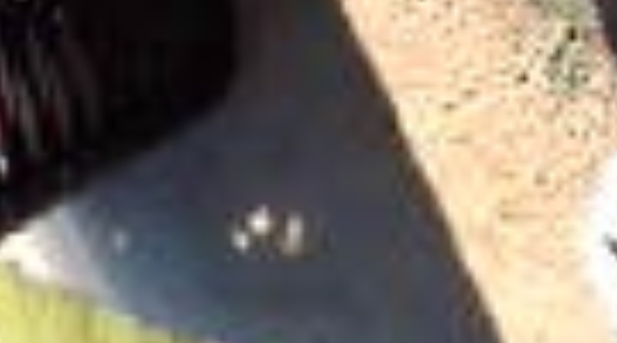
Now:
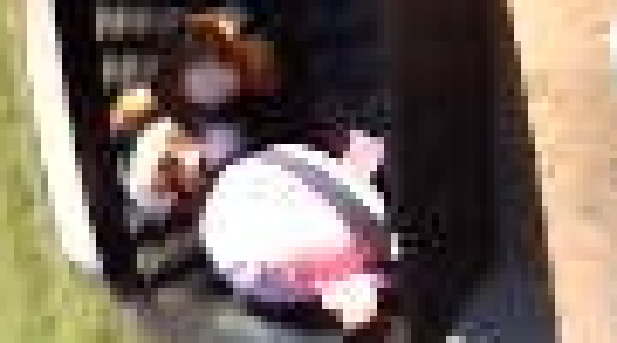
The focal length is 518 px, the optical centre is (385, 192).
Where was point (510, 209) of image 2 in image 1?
out of view
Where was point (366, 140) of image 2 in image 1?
out of view
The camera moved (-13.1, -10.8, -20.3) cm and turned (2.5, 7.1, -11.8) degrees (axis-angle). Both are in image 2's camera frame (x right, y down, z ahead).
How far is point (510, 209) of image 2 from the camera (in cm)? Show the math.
Match in image 1: out of view, so can't triangulate
Depth by eye ≈ 34.3 cm
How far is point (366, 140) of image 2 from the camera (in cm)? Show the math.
Match in image 1: out of view, so can't triangulate
Depth by eye ≈ 37.9 cm
